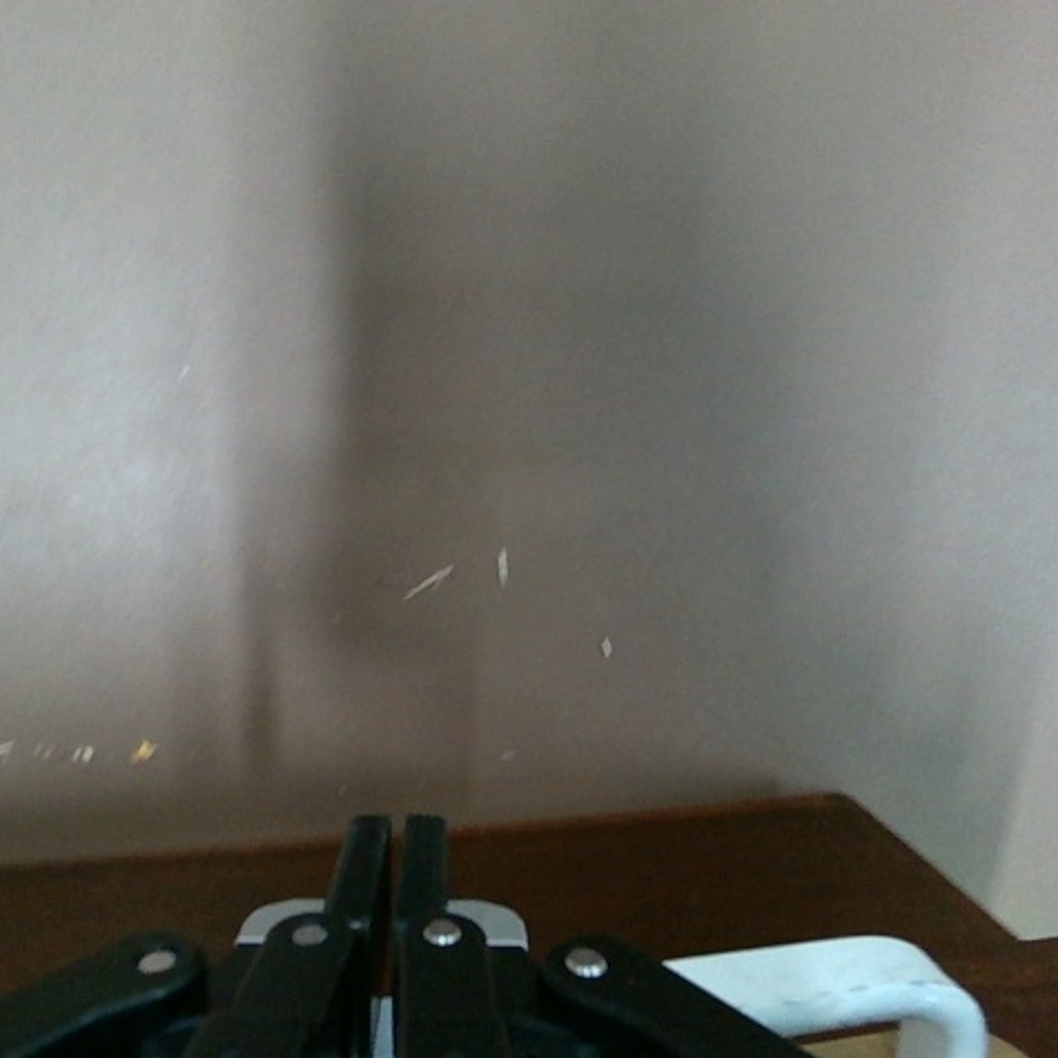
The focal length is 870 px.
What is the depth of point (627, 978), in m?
0.106
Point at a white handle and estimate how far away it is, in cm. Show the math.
Pixel: (840, 985)
Edges: (723, 953), (988, 1029)
Span in the image = √((988 - 723)² + (1029 - 953)²) = 276 px
Real span ≈ 5.5 cm
Distance from the camera = focal length · real span / span in the image = 870 · 5.5 / 276 = 17.3 cm
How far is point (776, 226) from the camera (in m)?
0.266
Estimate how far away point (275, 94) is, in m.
0.232
